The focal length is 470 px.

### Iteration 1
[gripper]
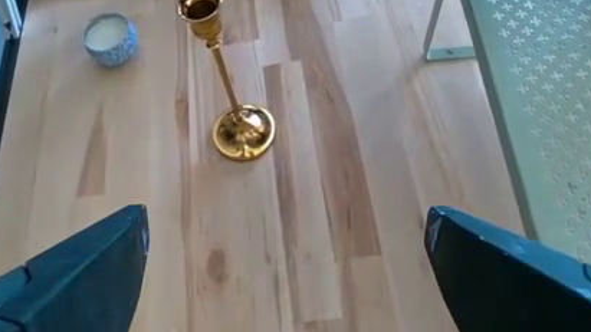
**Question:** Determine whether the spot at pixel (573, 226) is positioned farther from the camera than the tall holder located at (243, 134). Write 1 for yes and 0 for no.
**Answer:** 0

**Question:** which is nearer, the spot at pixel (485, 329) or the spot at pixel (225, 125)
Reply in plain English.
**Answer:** The spot at pixel (485, 329) is closer.

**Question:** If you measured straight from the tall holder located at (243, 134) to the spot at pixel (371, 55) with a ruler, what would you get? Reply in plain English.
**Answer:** Straight line: 17.3 cm.


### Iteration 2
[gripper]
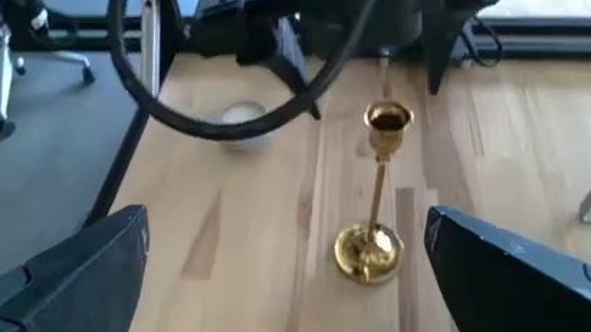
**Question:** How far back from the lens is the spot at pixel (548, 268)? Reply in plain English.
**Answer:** It's about 7.9 cm away.

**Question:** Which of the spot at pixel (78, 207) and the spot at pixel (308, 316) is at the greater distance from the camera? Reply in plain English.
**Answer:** Farther: the spot at pixel (78, 207)


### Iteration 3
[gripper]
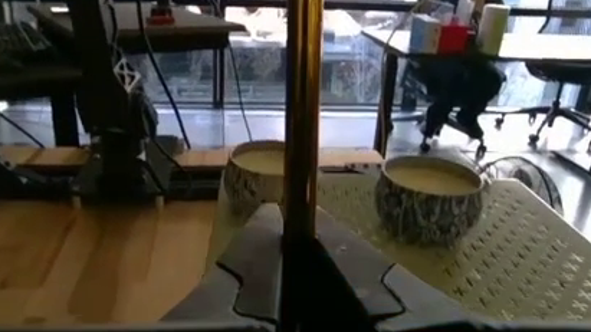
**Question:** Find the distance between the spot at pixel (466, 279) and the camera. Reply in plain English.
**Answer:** It's roughly 25.8 cm from the lens.

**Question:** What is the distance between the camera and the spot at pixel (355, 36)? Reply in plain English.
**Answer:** 354.2 cm, roughly.

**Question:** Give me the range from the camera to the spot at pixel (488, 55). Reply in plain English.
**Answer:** Depth: 217.9 cm.

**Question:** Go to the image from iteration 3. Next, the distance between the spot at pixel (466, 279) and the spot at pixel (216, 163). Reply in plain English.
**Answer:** Estimated: 50.8 cm.


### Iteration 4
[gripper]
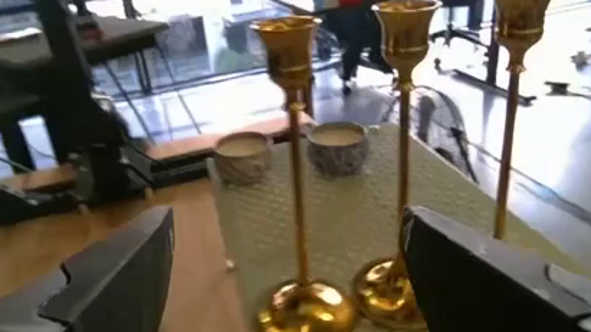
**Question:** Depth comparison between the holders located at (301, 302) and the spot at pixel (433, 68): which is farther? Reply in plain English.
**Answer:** The spot at pixel (433, 68) sits farther back.

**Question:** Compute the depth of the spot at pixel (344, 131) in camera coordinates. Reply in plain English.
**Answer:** Somewhere near 48.8 cm.

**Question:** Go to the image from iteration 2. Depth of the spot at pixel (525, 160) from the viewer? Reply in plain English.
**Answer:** 54.4 cm from the camera.

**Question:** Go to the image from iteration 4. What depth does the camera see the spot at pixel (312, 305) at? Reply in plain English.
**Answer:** Depth: 29.8 cm.

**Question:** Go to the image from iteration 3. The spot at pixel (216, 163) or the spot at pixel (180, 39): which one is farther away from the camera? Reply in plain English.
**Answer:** The spot at pixel (180, 39) sits farther back.

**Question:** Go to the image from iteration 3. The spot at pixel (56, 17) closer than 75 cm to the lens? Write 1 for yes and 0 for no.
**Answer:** 0

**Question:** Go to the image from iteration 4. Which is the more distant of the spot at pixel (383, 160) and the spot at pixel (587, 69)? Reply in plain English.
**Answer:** The spot at pixel (587, 69) sits farther back.

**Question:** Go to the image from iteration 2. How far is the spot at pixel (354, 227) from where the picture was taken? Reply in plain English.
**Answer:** That's 48.9 cm.

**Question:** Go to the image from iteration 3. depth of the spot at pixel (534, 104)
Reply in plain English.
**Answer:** Estimated at 366.7 cm.

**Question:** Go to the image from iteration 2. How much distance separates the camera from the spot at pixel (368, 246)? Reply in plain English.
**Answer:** 46.9 cm, roughly.

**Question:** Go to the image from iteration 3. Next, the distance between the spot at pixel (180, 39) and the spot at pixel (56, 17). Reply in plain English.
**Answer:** Looks like 34.6 cm.

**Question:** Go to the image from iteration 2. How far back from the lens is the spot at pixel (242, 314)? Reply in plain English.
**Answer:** It's 44.3 cm away.

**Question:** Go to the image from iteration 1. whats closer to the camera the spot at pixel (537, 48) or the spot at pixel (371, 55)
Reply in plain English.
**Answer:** That would be the spot at pixel (537, 48).

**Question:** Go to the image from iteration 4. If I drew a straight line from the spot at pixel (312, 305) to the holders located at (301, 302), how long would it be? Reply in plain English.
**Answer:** ~0.7 cm

